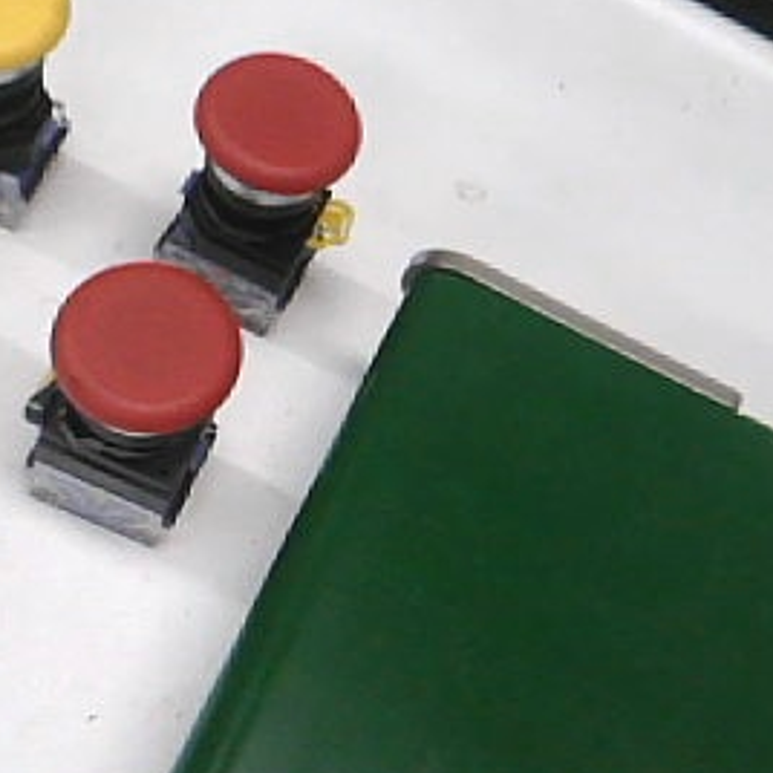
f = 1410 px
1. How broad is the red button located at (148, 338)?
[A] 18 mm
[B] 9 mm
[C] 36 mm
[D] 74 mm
C
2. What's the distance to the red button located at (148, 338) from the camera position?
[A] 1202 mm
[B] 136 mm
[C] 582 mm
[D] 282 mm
D
